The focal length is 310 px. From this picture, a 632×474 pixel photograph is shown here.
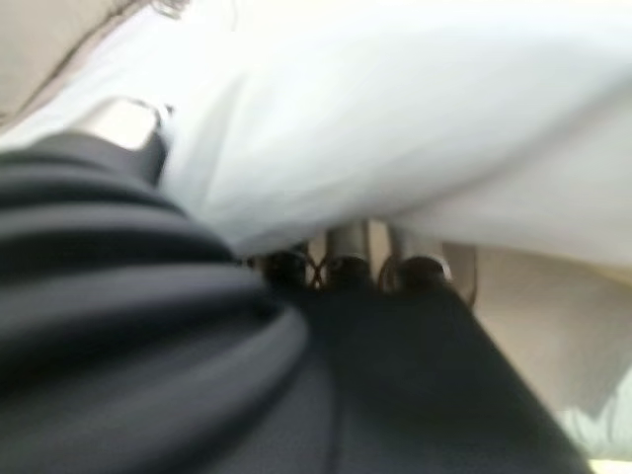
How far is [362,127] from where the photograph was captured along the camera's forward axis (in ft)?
0.251

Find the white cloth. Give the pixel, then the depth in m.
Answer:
(415, 109), 0.075 m

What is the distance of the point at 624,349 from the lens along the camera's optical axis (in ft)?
0.872

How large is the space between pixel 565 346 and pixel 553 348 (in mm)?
11

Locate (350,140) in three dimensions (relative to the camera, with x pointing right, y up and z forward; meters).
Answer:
(0.014, 0.019, 0.077)

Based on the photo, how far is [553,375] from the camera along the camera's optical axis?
0.261 meters

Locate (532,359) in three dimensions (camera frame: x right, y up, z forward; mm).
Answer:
(200, -118, 266)

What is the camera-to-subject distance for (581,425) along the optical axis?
0.808 feet

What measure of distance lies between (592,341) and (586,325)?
0.043ft

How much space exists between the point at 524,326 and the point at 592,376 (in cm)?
5.8

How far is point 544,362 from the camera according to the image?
0.871ft

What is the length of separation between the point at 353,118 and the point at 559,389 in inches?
12.40

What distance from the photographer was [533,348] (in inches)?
10.65

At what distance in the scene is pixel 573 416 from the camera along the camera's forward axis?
24.9cm

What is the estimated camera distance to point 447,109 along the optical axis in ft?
0.243
